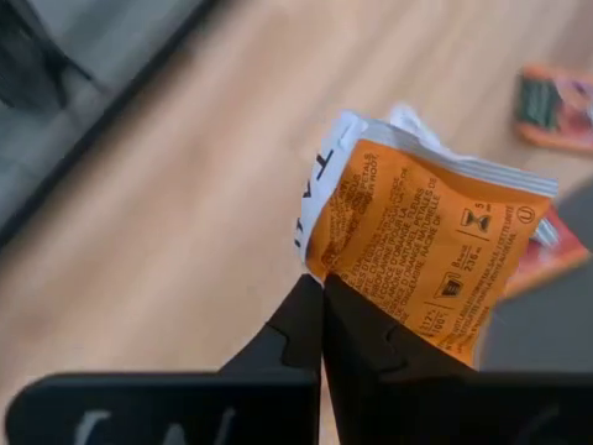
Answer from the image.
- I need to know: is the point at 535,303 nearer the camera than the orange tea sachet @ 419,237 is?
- No
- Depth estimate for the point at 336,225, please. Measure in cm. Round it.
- 11cm
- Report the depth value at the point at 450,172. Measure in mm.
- 105mm
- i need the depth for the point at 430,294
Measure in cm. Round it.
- 11cm
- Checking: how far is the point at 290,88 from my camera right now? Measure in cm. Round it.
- 32cm
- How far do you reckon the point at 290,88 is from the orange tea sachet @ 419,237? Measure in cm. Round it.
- 24cm
